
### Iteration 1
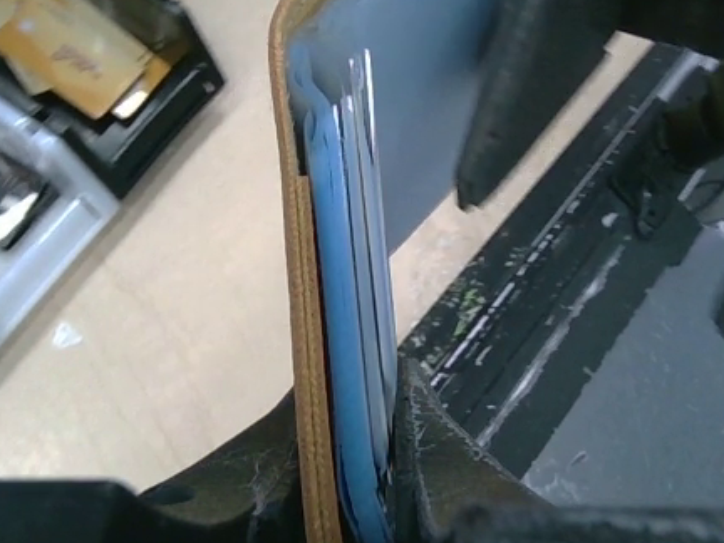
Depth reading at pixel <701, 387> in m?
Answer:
0.598
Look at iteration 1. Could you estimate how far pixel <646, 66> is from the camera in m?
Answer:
0.662
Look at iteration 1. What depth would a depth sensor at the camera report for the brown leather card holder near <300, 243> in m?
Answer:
0.082

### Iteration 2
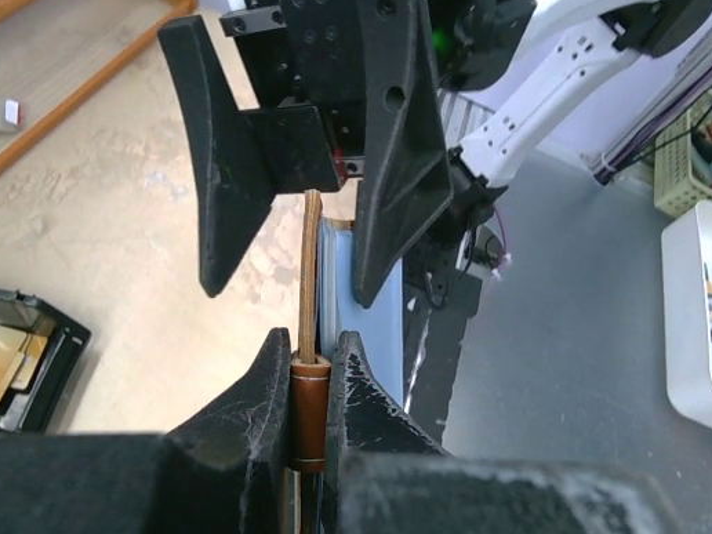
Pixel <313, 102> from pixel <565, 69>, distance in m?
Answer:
0.374
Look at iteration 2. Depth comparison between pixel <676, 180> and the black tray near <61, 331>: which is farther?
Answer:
pixel <676, 180>
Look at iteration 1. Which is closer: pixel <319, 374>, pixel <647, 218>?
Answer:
pixel <319, 374>

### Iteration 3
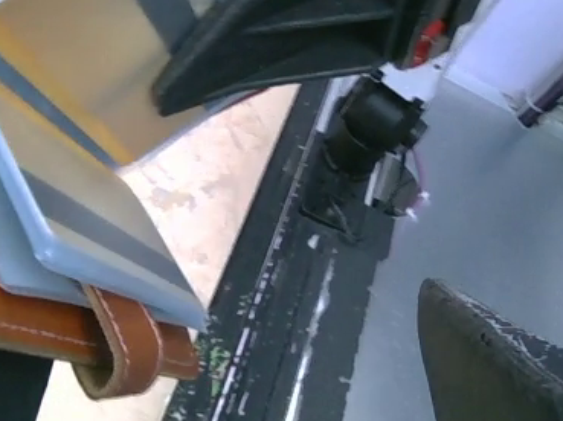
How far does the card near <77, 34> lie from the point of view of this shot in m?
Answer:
0.147

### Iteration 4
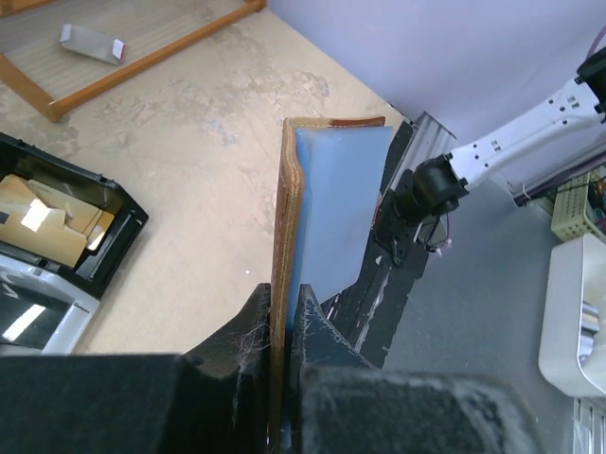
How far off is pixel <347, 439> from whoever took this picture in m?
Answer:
0.029
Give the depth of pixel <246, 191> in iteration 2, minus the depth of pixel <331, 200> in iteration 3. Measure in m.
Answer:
-0.411
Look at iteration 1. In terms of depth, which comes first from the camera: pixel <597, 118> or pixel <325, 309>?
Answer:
pixel <325, 309>
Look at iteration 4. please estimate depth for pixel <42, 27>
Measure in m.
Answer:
0.553
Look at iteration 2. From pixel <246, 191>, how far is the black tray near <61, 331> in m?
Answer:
0.347
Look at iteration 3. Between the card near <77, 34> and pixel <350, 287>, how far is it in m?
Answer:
0.501
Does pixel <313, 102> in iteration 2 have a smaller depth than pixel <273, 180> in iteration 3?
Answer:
yes
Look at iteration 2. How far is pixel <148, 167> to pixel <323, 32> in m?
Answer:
0.513
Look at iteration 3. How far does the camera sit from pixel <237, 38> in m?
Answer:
0.176
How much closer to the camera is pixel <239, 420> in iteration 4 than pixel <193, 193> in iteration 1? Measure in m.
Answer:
0.441
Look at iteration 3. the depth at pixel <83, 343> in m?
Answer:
0.123
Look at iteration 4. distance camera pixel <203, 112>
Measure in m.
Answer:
0.613
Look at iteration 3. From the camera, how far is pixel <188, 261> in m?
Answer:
0.571
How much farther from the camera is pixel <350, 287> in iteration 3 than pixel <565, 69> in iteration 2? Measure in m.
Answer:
0.095
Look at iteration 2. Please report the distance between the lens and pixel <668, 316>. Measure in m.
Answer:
0.770
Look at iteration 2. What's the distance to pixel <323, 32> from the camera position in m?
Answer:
0.220
